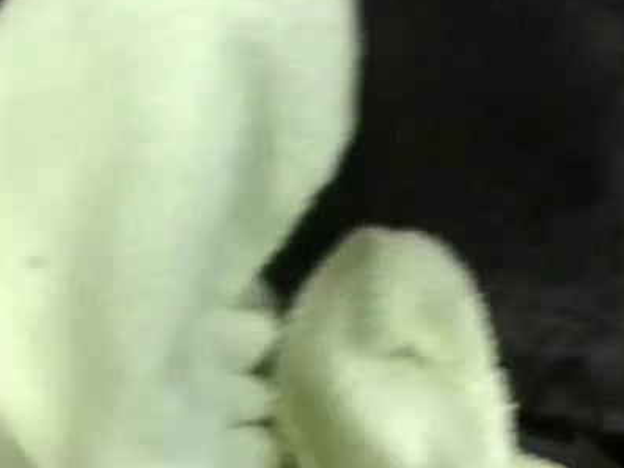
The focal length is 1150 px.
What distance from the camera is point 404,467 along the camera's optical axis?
19.6 centimetres

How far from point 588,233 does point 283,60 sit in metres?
0.09

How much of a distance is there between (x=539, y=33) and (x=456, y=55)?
0.047 ft

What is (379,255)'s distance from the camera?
204 mm

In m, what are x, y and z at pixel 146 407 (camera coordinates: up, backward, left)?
(-0.023, -0.153, 0.022)

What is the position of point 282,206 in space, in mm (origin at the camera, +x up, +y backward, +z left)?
(4, -185, 5)

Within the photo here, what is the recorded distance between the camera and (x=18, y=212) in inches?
6.49

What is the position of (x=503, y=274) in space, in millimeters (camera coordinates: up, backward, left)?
(-8, -236, -35)

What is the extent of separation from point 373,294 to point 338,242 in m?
0.03

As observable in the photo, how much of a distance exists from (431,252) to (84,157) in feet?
0.23

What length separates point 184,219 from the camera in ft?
0.52

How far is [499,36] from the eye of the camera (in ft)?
0.72

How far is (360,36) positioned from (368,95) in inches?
0.42

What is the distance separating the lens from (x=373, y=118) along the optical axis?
22.2cm

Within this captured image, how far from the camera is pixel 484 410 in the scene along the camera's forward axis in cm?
21.0

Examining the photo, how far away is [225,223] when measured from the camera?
0.17 m

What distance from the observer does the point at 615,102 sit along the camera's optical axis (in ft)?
0.74
